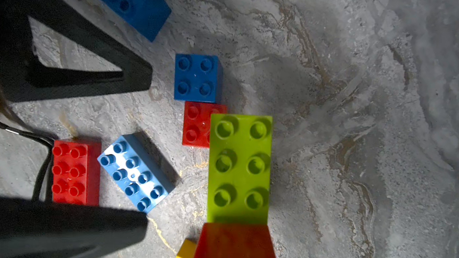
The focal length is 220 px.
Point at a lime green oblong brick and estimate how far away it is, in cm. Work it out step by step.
Position in the image: (240, 134)
Edge pixels: (209, 167), (269, 171)
Size in the image = √((269 − 209)² + (171 − 167)²) = 60 px
Physical size ≈ 3.0 cm
Depth = focal length × physical size / size in the image = 220 × 3.0 / 60 = 11.0 cm
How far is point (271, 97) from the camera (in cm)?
20.0
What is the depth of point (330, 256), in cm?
21.4
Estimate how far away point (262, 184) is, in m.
0.112
